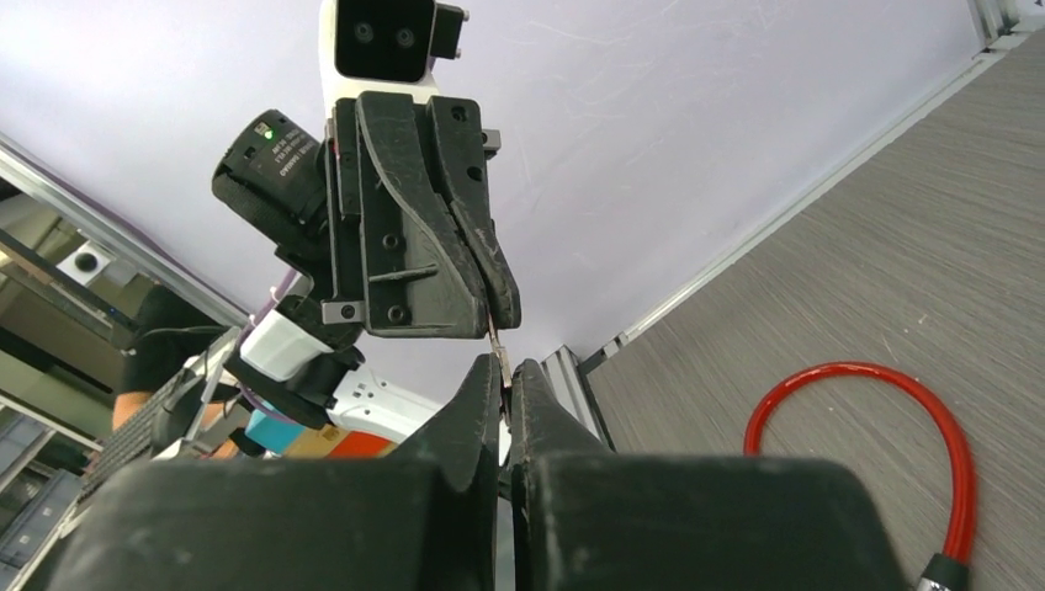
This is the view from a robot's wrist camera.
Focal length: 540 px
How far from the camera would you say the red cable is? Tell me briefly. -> Estimated at 36.3 cm.
